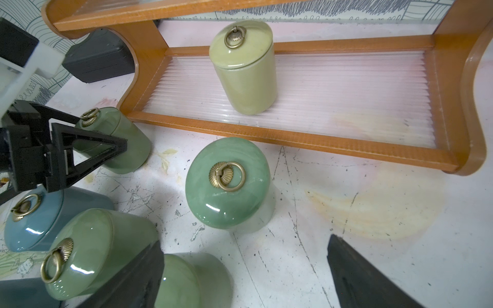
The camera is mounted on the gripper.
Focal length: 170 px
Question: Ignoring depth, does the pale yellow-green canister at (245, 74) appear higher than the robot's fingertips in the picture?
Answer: Yes.

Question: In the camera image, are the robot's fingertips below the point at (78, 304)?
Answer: No.

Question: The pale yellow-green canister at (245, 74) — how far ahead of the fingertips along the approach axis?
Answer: 0.153 m.

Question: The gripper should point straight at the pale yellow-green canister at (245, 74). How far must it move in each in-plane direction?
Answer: 0.000 m to the right / 0.072 m up.

